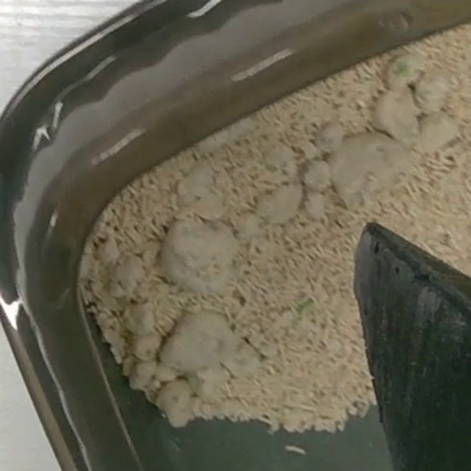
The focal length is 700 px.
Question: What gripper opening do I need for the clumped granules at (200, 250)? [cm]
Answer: 2.7 cm

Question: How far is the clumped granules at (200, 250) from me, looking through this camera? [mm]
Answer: 252 mm

